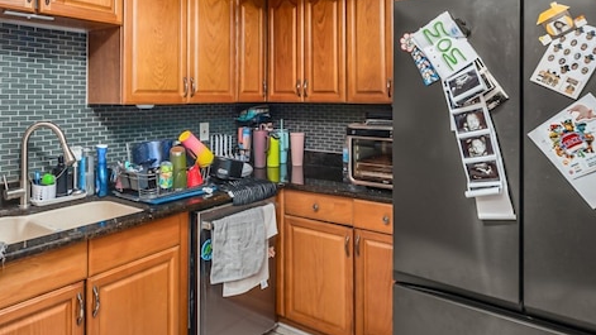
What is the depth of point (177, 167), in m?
2.541
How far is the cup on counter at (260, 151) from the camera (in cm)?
319.7
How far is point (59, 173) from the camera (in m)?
2.248
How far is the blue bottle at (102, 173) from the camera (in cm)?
233.6
